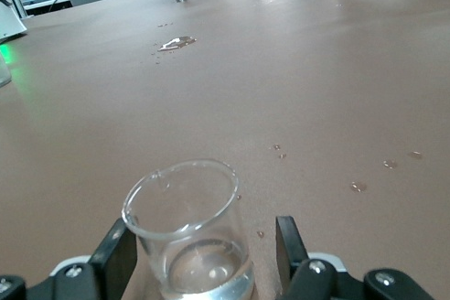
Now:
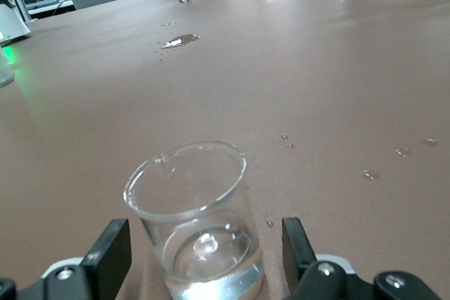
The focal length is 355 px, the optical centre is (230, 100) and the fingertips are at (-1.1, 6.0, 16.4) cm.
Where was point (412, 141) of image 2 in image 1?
[398, 153]
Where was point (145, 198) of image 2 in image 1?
[142, 214]
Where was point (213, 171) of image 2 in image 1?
[207, 188]
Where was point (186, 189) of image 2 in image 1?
[180, 205]
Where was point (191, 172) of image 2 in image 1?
[186, 188]
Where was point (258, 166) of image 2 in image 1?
[251, 175]
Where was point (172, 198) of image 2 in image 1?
[169, 213]
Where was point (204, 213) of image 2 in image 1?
[197, 231]
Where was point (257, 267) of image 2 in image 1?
[248, 276]
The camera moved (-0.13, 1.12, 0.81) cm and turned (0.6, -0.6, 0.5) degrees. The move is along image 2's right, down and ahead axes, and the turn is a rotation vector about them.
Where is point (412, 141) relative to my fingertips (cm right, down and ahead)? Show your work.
Match in image 1: (398, 153)
Lens distortion: small
With the camera's turn undone = (398, 153) rotated by (-0.6, 0.6, -0.5) degrees = (403, 156)
Parallax in y = 156 − 141 = 15 px
Pixels from centre = 156 − 100 = 56 px
Depth = (focal length × move down − pixels from centre × move ahead) / parallax = (355 × 1.12 − 56 × 0.81) / 15 = (397.6 − 45.36) / 15 = 352.24 / 15 = 23.5 cm
Right of the camera = (x − centre x) × depth / focal length = (412 − 230) × 23.5 / 355 = 12.0 cm
Down from the camera = (y − centre y) × depth / focal length = (141 − 100) × 23.5 / 355 = 2.7 cm
Offset = (right, down, depth) − fingertips = (12.0, 2.7, 23.5) − (-1.1, 6.0, 16.4) = (13.1, -3.3, 7.1) cm
Is that point where the fingertips would close? no
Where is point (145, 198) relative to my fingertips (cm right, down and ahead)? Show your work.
Match in image 1: (142, 214)
Lens distortion: small
With the camera's turn undone = (142, 214) rotated by (-0.6, 0.6, -0.5) degrees = (147, 219)
Parallax in y = 219 − 198 = 21 px
Pixels from centre = 219 − 100 = 119 px
Depth = (focal length × move down − pixels from centre × move ahead) / parallax = (355 × 1.12 − 119 × 0.81) / 21 = (397.6 − 96.39) / 21 = 301.21 / 21 = 14.3 cm
Right of the camera = (x − centre x) × depth / focal length = (145 − 230) × 14.3 / 355 = -3.4 cm
Down from the camera = (y − centre y) × depth / focal length = (198 − 100) × 14.3 / 355 = 3.9 cm
Offset = (right, down, depth) − fingertips = (-3.4, 3.9, 14.3) − (-1.1, 6.0, 16.4) = (-2.3, -2.1, -2.1) cm
Is that point where the fingertips would close? no
